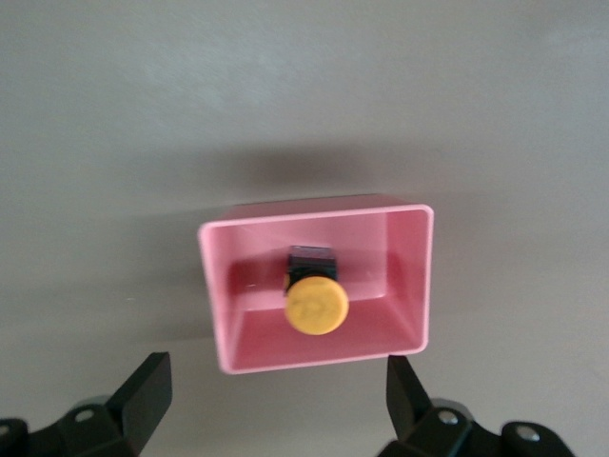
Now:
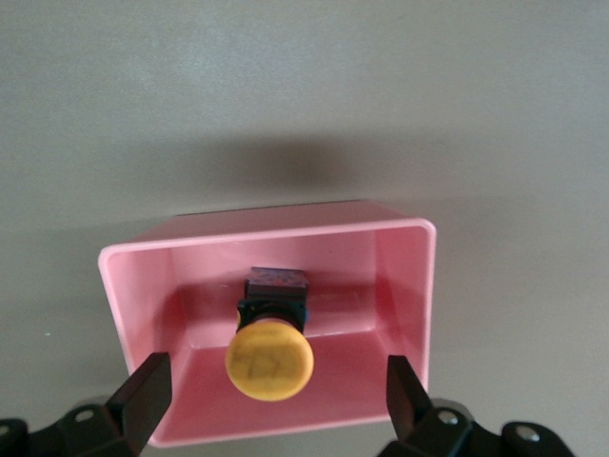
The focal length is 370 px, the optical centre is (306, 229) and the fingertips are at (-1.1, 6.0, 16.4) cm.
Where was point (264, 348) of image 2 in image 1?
[314, 295]
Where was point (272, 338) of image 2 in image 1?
[320, 287]
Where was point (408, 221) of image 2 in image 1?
[412, 206]
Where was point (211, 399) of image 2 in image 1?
[264, 342]
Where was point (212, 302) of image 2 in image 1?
[260, 274]
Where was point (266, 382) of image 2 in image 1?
[314, 320]
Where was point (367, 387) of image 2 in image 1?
[382, 334]
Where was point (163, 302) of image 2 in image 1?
[228, 271]
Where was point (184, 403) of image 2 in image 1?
[244, 345]
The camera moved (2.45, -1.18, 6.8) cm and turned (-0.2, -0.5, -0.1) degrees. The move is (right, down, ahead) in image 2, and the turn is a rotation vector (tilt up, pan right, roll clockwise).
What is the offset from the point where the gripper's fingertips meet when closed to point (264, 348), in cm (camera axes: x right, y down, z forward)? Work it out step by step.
Match in image 1: (314, 295)
Lens distortion: small
Corrected for the turn = (314, 295) rotated by (0.2, 0.5, 0.1) degrees = (317, 294)
Parallax in y = 294 − 348 = -54 px
Pixels from centre = 294 − 229 = 65 px
Depth = (focal length × move down − pixels from centre × move ahead) / parallax = (370 × (-1.18) − 65 × 6.8) / (-54) = (-436.6 − 442) / (-54) = -878.6 / (-54) = 16.3 cm
Right of the camera = (x − centre x) × depth / focal length = (264 − 306) × 16.3 / 370 = -1.9 cm
Down from the camera = (y − centre y) × depth / focal length = (348 − 229) × 16.3 / 370 = 5.2 cm
Offset = (right, down, depth) − fingertips = (-1.9, 5.2, 16.3) − (-1.1, 6.0, 16.4) = (-0.8, -0.8, -0.1) cm
Is that point where the fingertips would close? yes
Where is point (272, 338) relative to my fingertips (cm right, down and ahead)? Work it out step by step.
Match in image 1: (320, 287)
Lens distortion: small
Corrected for the turn = (320, 287) rotated by (0.2, 0.5, 0.1) degrees = (323, 286)
Parallax in y = 286 − 338 = -52 px
Pixels from centre = 286 − 229 = 57 px
Depth = (focal length × move down − pixels from centre × move ahead) / parallax = (370 × (-1.18) − 57 × 6.8) / (-52) = (-436.6 − 387.6) / (-52) = -824.2 / (-52) = 15.9 cm
Right of the camera = (x − centre x) × depth / focal length = (272 − 306) × 15.9 / 370 = -1.5 cm
Down from the camera = (y − centre y) × depth / focal length = (338 − 229) × 15.9 / 370 = 4.7 cm
Offset = (right, down, depth) − fingertips = (-1.5, 4.7, 15.9) − (-1.1, 6.0, 16.4) = (-0.4, -1.3, -0.5) cm
Is that point where the fingertips would close? maybe
